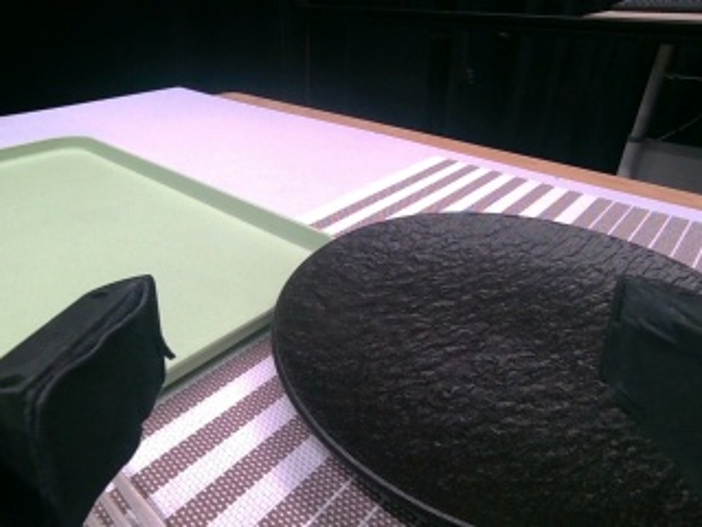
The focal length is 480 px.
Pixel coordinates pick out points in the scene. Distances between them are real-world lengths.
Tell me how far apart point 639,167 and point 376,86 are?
0.876 meters

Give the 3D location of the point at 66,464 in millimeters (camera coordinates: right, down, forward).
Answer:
(-38, 27, 62)

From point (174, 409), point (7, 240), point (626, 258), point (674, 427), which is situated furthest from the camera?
point (7, 240)

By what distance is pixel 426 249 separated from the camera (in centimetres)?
26.9

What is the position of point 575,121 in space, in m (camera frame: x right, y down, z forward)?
(0.828, -0.522, 1.778)

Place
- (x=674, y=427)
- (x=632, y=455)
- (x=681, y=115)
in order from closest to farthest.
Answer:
(x=674, y=427)
(x=632, y=455)
(x=681, y=115)

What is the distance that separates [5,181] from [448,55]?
1.557 metres

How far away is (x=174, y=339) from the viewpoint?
8.59 inches

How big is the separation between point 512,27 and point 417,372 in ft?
4.009

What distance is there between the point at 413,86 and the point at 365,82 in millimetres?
175

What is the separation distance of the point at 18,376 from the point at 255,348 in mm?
162

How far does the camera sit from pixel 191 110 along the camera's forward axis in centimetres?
61.4

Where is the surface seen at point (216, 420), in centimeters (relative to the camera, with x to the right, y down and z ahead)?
(-5.2, 6.1, 18.2)

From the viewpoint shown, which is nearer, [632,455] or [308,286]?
[632,455]

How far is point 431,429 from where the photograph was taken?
0.164m

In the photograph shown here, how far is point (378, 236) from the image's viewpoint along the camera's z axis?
0.271 m

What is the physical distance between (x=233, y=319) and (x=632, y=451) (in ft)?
0.561

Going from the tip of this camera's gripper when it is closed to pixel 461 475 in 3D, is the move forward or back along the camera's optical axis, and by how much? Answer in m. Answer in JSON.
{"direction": "forward", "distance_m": 0.032}

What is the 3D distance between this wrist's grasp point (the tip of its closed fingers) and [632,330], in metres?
0.052

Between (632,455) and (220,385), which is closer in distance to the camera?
(632,455)

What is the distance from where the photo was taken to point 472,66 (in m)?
1.768

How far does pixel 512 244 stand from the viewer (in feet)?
0.890

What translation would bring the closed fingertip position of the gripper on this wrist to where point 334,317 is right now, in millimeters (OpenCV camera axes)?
(-13, 15, 100)

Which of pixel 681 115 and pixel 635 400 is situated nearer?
pixel 635 400

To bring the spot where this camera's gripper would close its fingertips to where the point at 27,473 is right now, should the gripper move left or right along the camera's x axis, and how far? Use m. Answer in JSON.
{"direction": "left", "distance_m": 0.046}

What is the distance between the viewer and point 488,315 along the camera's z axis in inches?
8.89

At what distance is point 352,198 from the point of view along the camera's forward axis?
1.207ft
